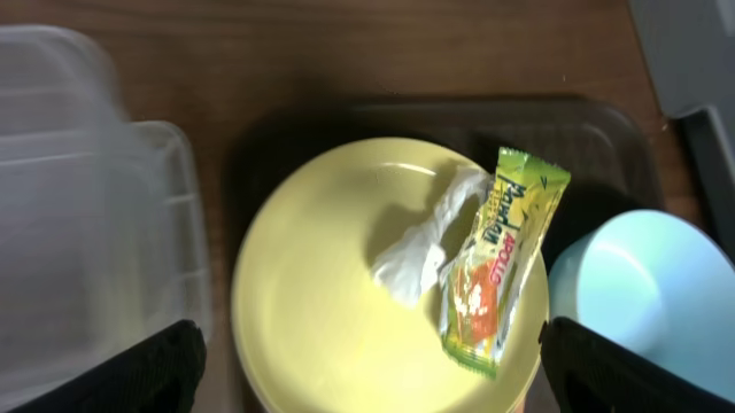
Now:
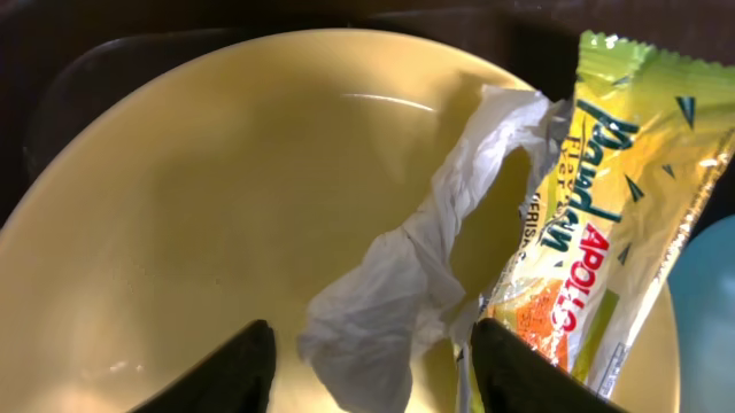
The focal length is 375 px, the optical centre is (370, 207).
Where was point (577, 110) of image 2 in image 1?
[497, 179]
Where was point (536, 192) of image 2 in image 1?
[479, 211]
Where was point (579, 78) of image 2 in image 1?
[498, 165]
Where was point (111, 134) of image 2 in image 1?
[306, 175]
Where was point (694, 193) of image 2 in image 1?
[545, 216]
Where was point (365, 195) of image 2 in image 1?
[402, 211]
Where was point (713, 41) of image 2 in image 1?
[579, 148]
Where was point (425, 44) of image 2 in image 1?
[433, 146]
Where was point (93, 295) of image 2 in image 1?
[287, 242]
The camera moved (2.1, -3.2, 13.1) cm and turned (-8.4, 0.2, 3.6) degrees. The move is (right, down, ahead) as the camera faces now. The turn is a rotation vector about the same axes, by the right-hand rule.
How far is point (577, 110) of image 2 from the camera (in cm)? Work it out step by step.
In image 1: (497, 179)
Lens distortion: small
Corrected for the turn = (497, 179) rotated by (8.4, -0.2, -3.6) degrees = (495, 115)
Shift in x = 495 - 577 = -82 px
Pixels from centre = 495 - 370 = 125 px
Depth = (focal length * move right - pixels from centre * move ahead) / shift = (375 * 2.1 - 125 * 13.1) / (-82) = (787.5 - 1637.5) / (-82) = -850 / (-82) = 10.4 cm
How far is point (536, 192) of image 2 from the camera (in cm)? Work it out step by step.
In image 1: (479, 211)
Lens distortion: small
Corrected for the turn = (479, 211) rotated by (8.4, -0.2, -3.6) degrees = (477, 149)
Shift in x = 477 - 536 = -59 px
Pixels from centre = 477 - 370 = 107 px
Depth = (focal length * move right - pixels from centre * move ahead) / shift = (375 * 2.1 - 107 * 13.1) / (-59) = (787.5 - 1401.7) / (-59) = -614.2 / (-59) = 10.4 cm
